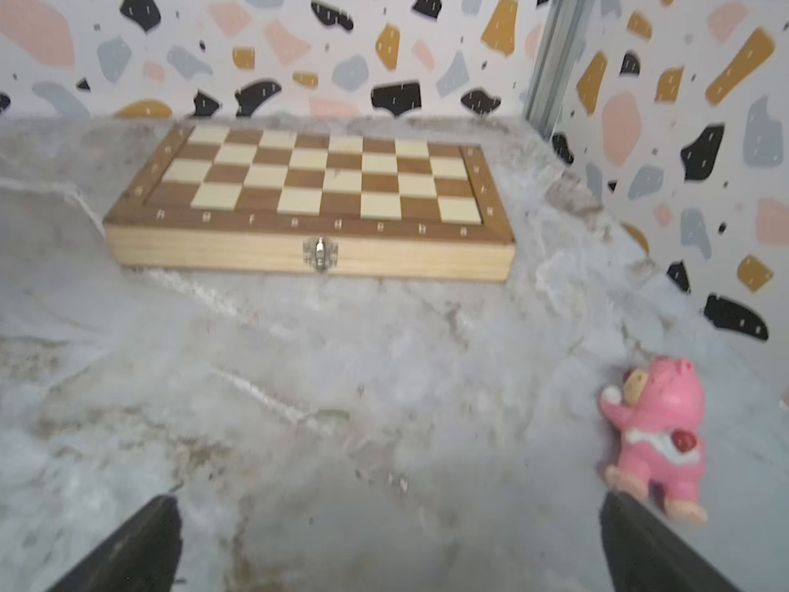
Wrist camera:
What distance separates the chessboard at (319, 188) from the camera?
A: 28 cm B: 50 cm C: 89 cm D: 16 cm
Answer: A
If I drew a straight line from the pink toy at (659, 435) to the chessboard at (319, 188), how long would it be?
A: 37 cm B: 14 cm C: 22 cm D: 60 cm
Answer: C
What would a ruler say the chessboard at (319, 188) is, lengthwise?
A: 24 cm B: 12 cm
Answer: A
